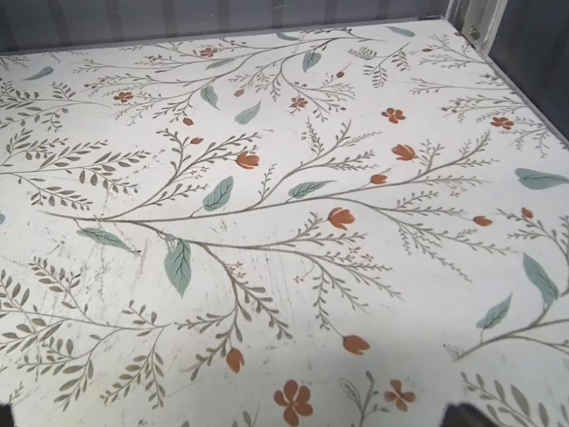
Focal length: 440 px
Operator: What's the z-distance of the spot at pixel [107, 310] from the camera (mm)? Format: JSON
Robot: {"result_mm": 220}
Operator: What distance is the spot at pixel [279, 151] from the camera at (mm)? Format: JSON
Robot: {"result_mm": 303}
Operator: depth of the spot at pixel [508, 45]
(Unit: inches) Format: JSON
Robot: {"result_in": 17.7}
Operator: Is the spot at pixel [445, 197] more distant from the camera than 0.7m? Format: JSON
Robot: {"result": false}
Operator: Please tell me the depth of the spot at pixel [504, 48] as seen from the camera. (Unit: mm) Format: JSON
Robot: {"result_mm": 452}
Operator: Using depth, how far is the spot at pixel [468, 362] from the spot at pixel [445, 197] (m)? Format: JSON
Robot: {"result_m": 0.100}
